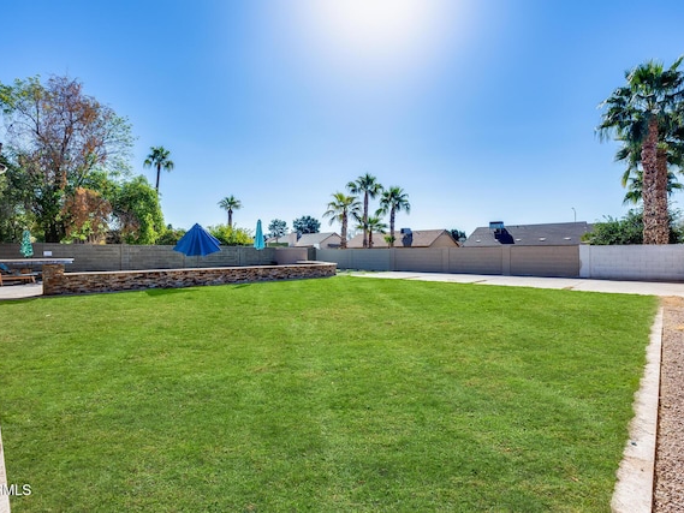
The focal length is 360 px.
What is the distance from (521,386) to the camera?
4095 millimetres

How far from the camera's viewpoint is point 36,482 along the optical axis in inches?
88.3

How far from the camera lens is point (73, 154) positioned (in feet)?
68.3

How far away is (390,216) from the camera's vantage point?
117 feet

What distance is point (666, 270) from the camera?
17.3m

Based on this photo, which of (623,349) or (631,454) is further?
(623,349)

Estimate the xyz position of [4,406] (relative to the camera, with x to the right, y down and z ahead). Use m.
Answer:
(-3.19, 1.42, 3.29)

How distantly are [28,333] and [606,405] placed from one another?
836 centimetres

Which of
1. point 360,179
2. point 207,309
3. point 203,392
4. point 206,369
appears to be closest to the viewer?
point 203,392

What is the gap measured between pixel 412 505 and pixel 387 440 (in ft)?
2.43

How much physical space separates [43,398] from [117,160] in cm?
2425

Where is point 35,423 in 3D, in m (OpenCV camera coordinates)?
(-2.63, 1.43, 3.00)

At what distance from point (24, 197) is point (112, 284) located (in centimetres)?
1276

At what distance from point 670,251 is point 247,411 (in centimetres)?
2126

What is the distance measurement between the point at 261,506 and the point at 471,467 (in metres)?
1.44

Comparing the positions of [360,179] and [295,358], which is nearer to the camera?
[295,358]

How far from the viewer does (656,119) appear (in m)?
16.9

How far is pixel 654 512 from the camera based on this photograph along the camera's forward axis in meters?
2.22

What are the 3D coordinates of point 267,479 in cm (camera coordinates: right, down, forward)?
(-49, 147, 235)

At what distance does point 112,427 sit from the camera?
300cm

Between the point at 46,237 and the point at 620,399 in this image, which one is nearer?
the point at 620,399

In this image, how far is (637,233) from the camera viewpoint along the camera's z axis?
70.8 ft

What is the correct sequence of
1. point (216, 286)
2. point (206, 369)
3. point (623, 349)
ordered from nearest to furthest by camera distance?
1. point (206, 369)
2. point (623, 349)
3. point (216, 286)
